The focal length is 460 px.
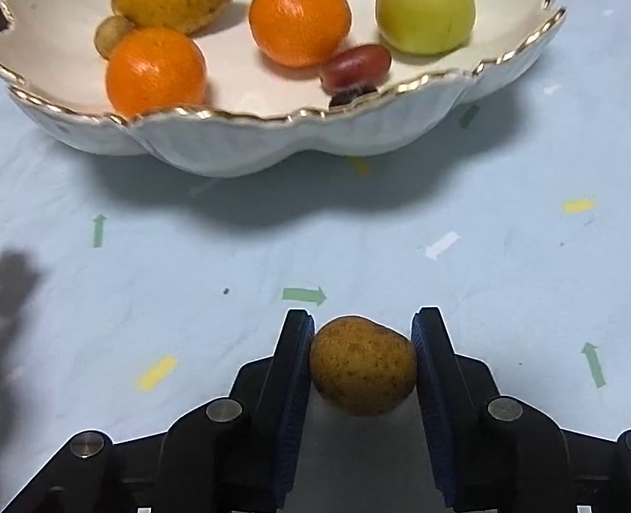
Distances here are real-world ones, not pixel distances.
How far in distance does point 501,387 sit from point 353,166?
0.102 m

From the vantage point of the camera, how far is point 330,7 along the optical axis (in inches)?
7.02

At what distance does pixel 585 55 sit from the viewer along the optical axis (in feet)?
0.691

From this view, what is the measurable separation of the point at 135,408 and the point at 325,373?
7.4cm

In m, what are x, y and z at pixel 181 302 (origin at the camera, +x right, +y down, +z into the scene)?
(-0.047, 0.017, 0.159)

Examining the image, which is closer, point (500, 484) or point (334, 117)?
point (500, 484)

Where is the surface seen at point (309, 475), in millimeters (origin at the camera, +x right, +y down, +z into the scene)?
(-3, 65, 127)

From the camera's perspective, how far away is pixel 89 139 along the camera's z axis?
139 mm

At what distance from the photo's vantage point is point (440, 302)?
152 mm

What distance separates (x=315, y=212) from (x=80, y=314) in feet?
0.322

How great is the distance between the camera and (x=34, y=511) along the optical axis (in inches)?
2.12

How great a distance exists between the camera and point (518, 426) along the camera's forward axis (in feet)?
0.227

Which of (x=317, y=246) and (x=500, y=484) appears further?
(x=317, y=246)

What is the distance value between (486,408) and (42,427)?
145 millimetres

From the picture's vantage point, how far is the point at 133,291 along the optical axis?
0.162 meters

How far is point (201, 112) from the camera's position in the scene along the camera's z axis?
0.106 metres

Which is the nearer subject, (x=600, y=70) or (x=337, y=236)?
(x=337, y=236)

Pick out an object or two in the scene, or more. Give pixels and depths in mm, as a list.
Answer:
- round brown fruit [364,366]: 101 mm
- blue patterned cloth [618,225]: 157 mm
- white scalloped bowl [220,146]: 123 mm
